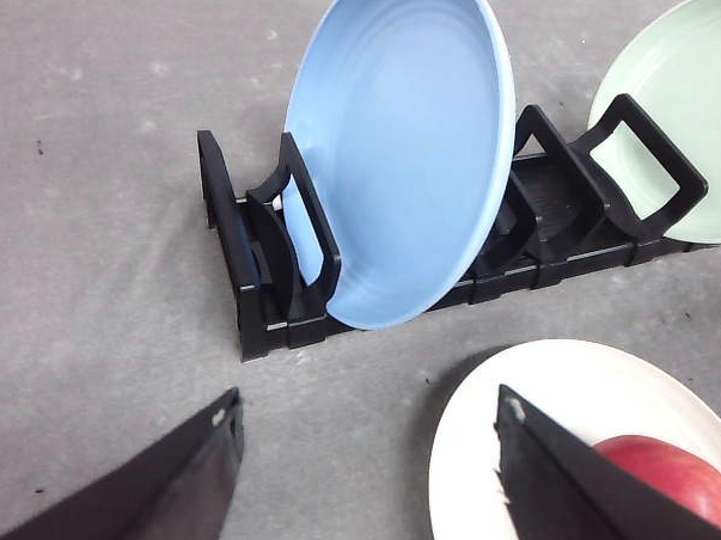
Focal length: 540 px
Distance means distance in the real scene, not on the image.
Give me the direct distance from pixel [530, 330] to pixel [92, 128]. Approximately 36.7 centimetres.
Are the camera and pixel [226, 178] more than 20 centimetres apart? Yes.
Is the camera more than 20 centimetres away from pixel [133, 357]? Yes.
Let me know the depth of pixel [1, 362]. Approximately 31.5 centimetres.
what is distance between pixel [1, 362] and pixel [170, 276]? Approximately 10.4 centimetres.
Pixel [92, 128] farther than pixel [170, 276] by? Approximately 6.8 centimetres.
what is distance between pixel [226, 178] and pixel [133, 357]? Approximately 12.1 centimetres.
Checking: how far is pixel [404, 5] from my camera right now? Approximately 30.9 centimetres.
